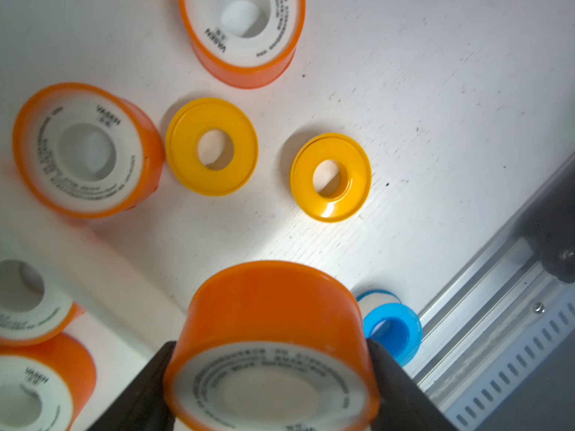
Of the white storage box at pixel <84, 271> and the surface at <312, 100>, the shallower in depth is the white storage box at pixel <84, 271>.
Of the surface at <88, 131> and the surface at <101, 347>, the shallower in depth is the surface at <88, 131>.
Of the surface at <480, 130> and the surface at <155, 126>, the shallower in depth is the surface at <155, 126>.
